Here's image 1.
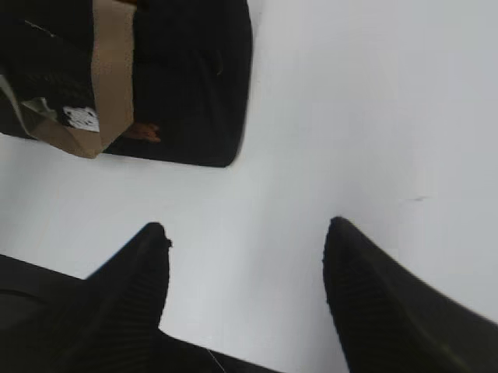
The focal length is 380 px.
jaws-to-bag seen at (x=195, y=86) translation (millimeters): left by 34, up by 15 and forward by 180
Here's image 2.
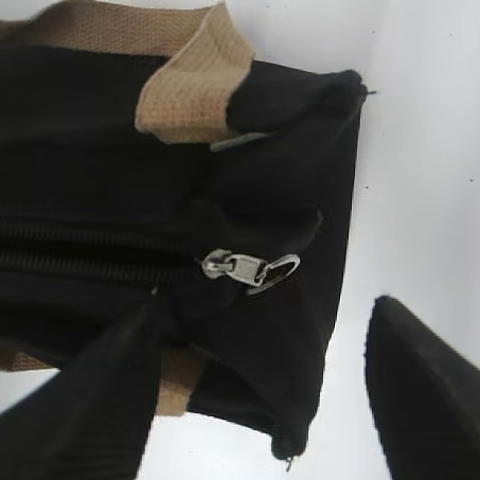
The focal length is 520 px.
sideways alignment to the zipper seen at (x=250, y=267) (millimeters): left by 3
